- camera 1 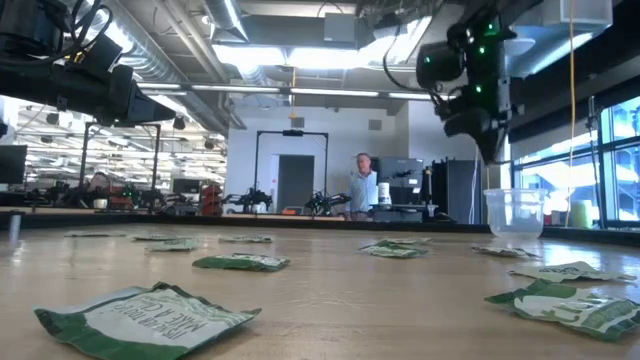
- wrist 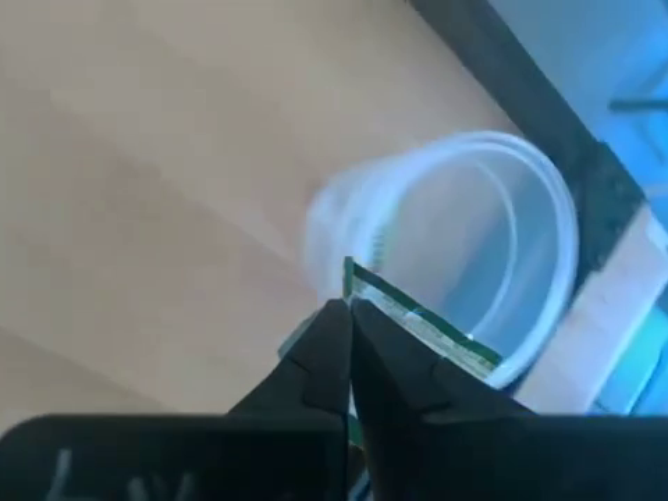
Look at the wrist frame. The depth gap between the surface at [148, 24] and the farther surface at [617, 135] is 1.313 metres.
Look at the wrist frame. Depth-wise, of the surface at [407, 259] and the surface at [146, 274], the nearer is the surface at [146, 274].
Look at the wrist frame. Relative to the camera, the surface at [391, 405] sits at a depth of 0.067 metres.
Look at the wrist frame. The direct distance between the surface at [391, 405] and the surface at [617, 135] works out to 1.726 metres.
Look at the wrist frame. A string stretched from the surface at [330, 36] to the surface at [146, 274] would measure 0.146 metres.
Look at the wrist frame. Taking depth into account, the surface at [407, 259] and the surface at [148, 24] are 0.174 metres apart.
